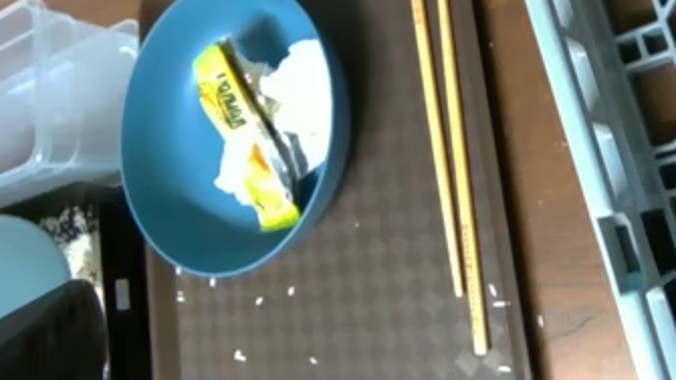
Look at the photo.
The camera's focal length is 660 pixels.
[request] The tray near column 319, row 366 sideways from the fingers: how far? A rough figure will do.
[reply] Just about 6 centimeters to the left.
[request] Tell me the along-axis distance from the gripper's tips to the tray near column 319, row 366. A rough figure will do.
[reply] Around 24 centimeters forward.
